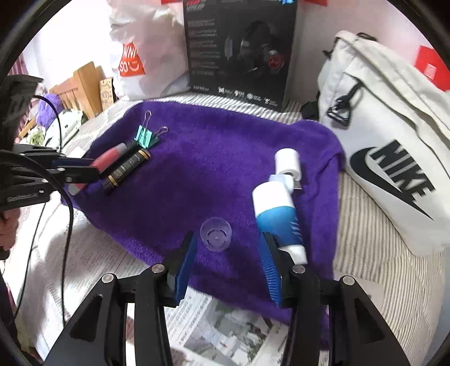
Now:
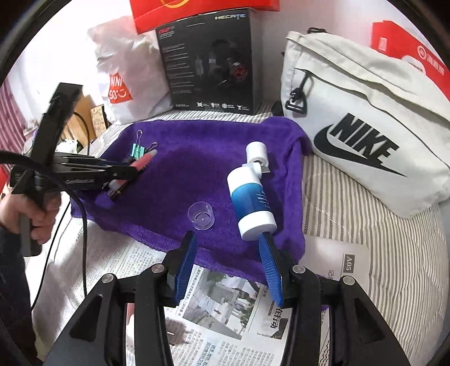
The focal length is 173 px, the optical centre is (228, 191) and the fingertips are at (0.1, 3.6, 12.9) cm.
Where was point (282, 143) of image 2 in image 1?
[317, 155]
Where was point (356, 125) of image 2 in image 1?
[400, 155]
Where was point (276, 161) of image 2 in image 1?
[306, 174]
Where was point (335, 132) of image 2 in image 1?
[376, 156]
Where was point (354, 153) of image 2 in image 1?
[391, 183]
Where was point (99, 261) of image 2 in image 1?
[87, 266]
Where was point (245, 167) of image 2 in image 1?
[277, 182]
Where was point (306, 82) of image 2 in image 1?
[356, 92]
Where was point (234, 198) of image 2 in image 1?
[262, 221]
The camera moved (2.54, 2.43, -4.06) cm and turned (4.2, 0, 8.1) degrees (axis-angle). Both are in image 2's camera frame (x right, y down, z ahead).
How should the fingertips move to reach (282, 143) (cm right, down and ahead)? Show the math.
Match in image 1: (317, 155)
Lens distortion: too large to triangulate
Depth ≈ 23.8 cm
Right of the camera ≈ 7.8 cm
Down from the camera ≈ -7.0 cm
From the fingertips = (right, down, depth) − fingertips = (7.8, -7.0, 23.8) − (0.1, 3.6, 12.9) = (7.7, -10.6, 10.9) cm
Between the fingers? no
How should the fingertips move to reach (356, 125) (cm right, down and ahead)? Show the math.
Match in image 1: (400, 155)
Lens distortion: too large to triangulate
Depth ≈ 16.4 cm
Right of the camera ≈ 16.1 cm
Down from the camera ≈ -8.4 cm
From the fingertips = (right, down, depth) − fingertips = (16.1, -8.4, 16.4) − (0.1, 3.6, 12.9) = (16.0, -12.0, 3.5) cm
Between the fingers? no
